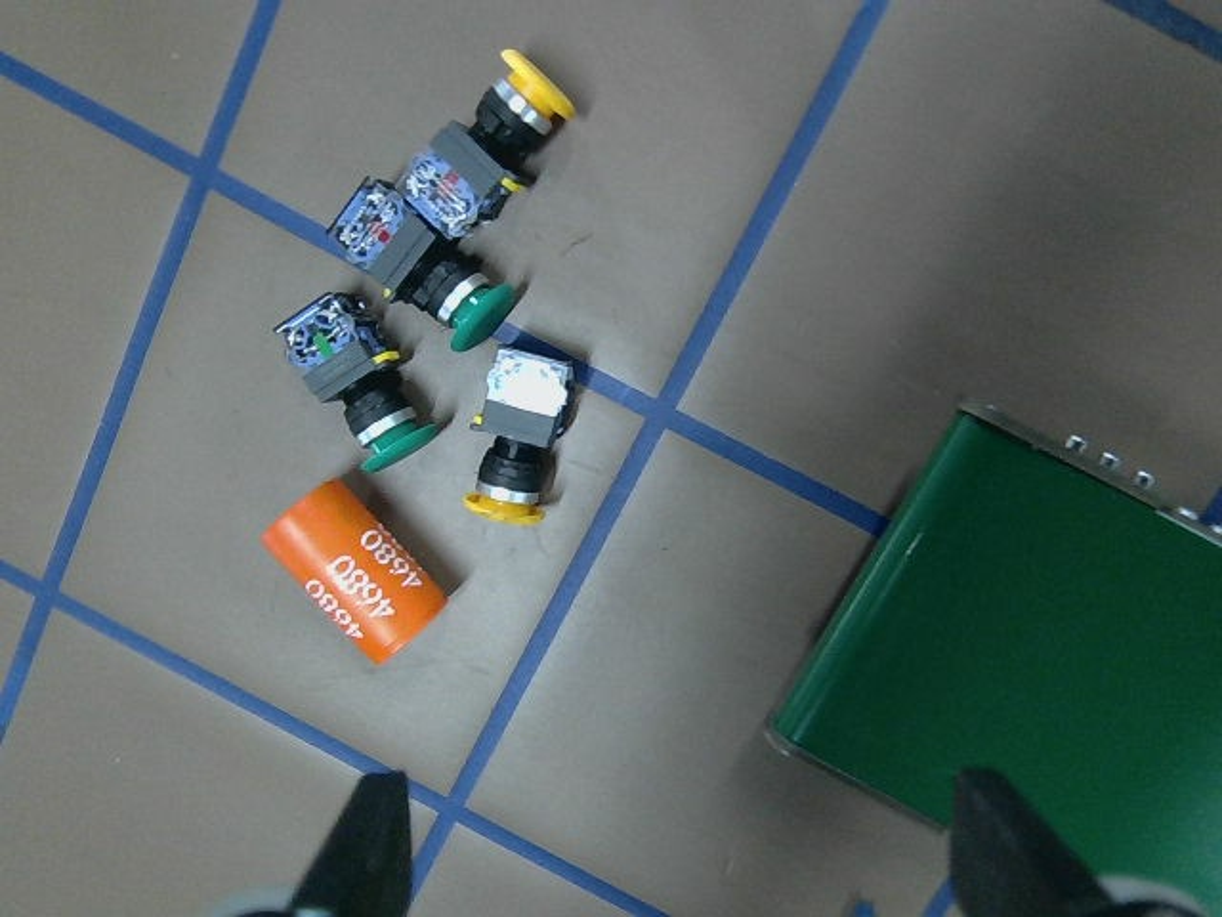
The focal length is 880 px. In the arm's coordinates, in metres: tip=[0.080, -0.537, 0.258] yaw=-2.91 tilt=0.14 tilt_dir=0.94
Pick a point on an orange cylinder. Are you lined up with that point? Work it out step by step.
Orange cylinder: at (350, 564)
Going straight down, the gripper lands at: (700, 476)
Gap right in the image: about -0.156 m
Gap up in the image: about -0.032 m
Image right, in the arm's axes = (cos(yaw), sin(yaw)) = (cos(-2.91), sin(-2.91)) = (-0.973, -0.230)
Image up, in the arm's axes = (-sin(yaw), cos(yaw)) = (0.230, -0.973)
Move = gap right * image right + gap up * image up = -0.156 * (-0.973, -0.230) + (-0.032) * (0.230, -0.973) = (0.144, 0.067) m
New position = tip + move = (0.080, -0.537) + (0.144, 0.067) = (0.224, -0.470) m
Length of the move = sqrt(0.144^2 + 0.067^2) = 0.159 m
Lined up (within 0.02 m)? 0.159 >= 0.02, so no
